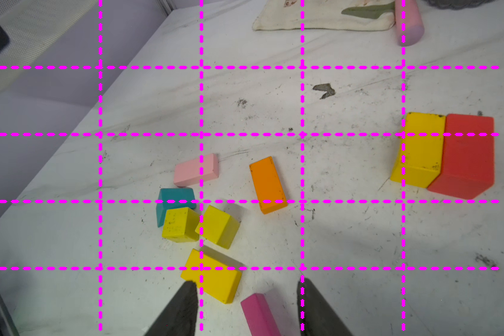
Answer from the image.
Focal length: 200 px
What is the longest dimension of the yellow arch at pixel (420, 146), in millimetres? I'd put the yellow arch at pixel (420, 146) at 63 mm.
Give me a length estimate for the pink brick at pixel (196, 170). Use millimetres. It measures roughly 64 mm.
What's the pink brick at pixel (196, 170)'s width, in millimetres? About 32 mm.
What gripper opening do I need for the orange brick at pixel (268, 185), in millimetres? Roughly 28 mm.
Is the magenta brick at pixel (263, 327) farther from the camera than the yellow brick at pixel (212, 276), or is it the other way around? It would be the yellow brick.
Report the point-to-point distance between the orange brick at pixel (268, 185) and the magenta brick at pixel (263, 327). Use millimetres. About 120 mm apart.
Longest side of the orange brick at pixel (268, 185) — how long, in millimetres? Roughly 58 mm at its longest.
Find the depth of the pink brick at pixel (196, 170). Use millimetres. Its depth is about 268 mm.
